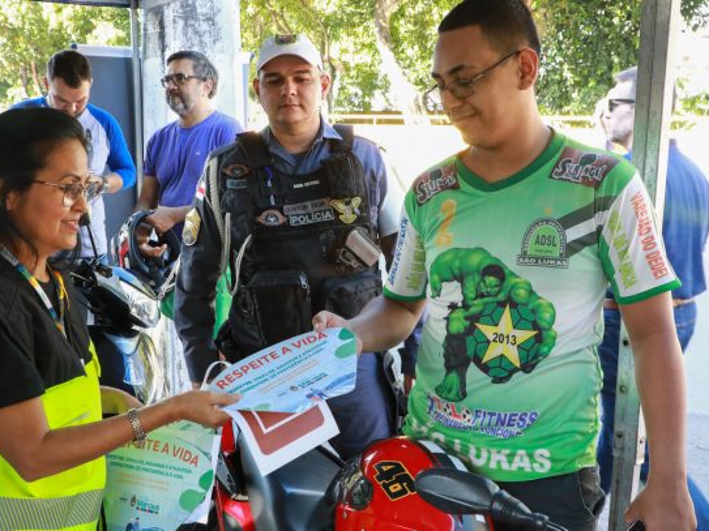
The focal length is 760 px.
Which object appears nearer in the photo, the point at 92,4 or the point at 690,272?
the point at 690,272

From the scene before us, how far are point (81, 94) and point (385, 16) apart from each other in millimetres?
10297

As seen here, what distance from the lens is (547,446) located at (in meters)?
1.58

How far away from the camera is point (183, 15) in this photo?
184 inches

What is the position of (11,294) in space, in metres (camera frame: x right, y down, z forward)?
(-0.70, 0.06, 1.53)

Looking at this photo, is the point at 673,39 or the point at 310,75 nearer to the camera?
the point at 673,39

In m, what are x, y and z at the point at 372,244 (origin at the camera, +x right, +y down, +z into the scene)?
(0.06, -0.07, 2.61)

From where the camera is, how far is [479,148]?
5.66ft

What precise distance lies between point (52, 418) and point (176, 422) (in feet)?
0.96

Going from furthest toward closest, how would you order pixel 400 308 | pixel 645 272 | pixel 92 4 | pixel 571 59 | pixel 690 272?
pixel 571 59 → pixel 92 4 → pixel 690 272 → pixel 400 308 → pixel 645 272

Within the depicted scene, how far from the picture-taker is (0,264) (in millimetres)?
1577

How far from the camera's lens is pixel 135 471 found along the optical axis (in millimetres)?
1816

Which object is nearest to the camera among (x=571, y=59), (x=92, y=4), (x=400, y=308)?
(x=400, y=308)

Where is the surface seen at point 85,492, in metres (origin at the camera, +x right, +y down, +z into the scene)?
(-0.60, 0.51, 1.69)

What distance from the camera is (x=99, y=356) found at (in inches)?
120

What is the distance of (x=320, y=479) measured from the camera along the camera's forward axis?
1910 millimetres

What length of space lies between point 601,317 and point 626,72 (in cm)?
262

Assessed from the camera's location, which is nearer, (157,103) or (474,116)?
(474,116)

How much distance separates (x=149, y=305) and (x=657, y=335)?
6.92ft

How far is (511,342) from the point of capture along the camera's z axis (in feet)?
5.23

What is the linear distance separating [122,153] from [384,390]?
116 inches

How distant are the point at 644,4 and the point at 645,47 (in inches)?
4.6

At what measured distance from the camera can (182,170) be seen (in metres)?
4.40
